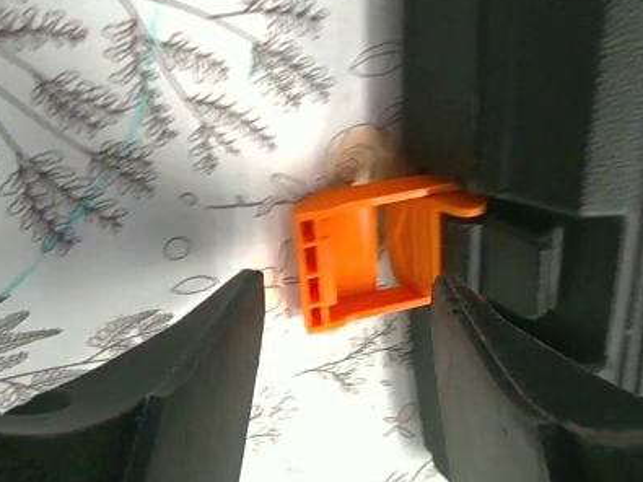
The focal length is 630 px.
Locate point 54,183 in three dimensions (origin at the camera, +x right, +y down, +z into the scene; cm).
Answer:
(-5.1, -1.1, 12.4)

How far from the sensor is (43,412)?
0.073 meters

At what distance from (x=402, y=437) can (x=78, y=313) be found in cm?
13.5

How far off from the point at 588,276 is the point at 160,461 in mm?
110

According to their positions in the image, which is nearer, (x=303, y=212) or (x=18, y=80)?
(x=18, y=80)

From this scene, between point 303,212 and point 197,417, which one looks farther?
point 303,212

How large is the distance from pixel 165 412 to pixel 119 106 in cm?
7.1

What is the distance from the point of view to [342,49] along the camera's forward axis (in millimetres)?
155

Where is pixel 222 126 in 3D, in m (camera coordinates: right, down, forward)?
(-0.022, -0.026, 0.142)

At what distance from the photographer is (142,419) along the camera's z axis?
0.072 metres

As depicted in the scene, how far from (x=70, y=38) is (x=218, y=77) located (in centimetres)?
3.2

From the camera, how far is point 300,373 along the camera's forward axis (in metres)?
0.185

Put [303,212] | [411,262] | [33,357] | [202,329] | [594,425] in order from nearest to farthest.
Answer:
[594,425] → [202,329] → [33,357] → [303,212] → [411,262]

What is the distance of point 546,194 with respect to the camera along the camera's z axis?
0.451ft

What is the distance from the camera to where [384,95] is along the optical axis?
0.169m

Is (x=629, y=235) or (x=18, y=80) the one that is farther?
(x=629, y=235)

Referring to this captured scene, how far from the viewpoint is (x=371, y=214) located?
0.566 ft

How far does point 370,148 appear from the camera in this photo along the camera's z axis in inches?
6.79

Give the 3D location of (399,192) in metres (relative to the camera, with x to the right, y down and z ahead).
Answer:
(0.020, -0.012, 0.162)

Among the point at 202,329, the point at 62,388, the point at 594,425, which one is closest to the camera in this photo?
the point at 594,425

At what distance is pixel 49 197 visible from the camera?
0.409 ft

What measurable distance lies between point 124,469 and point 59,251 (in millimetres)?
75
